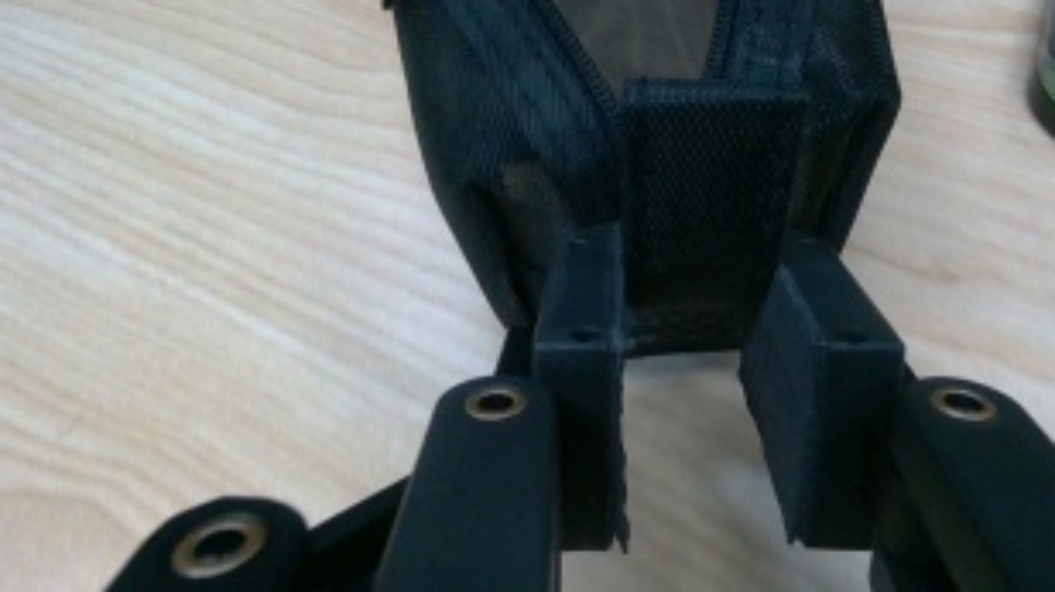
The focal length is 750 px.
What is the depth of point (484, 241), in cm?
11.0
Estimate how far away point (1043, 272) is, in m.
0.154
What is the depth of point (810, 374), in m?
0.075
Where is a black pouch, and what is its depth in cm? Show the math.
Location: (594, 104)
Edge pixels: (412, 100), (895, 100)
Apparent size = 895 - 412 = 483 px
Actual size: about 6.7 cm
Depth = focal length * actual size / apparent size = 750 * 6.7 / 483 = 10.4 cm
